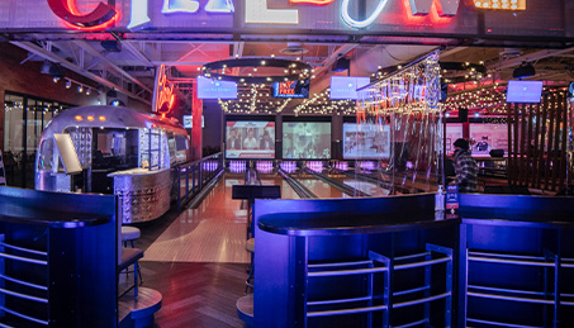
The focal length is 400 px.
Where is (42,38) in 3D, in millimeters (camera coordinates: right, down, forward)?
(-2503, -1280, 3773)

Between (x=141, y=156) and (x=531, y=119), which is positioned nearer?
(x=141, y=156)

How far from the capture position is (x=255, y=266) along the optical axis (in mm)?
3410

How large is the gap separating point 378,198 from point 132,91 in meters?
18.1

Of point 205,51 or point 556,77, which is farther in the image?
point 556,77

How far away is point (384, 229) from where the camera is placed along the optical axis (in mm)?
3213

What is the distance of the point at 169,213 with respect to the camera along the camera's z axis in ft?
30.0

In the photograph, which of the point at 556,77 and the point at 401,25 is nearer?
the point at 401,25

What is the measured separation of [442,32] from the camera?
393cm

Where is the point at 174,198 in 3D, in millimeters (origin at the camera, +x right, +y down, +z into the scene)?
(-2876, 833, 9921)

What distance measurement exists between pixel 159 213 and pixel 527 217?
6410 millimetres

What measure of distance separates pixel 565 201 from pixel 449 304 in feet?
5.10

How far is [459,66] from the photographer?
8.33 m

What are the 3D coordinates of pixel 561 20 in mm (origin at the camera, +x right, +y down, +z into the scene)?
(2724, -1448, 4102)

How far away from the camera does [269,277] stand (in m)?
3.43

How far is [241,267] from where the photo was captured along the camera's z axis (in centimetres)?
548

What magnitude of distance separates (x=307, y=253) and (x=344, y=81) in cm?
744

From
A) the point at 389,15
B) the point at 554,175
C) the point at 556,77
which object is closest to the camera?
the point at 389,15

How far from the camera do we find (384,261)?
10.9 ft

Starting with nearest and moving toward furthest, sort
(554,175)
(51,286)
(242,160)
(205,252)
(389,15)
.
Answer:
1. (51,286)
2. (389,15)
3. (205,252)
4. (554,175)
5. (242,160)

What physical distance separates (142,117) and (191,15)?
657cm

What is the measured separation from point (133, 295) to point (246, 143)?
17688 millimetres

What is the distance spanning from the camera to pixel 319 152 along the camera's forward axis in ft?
74.0
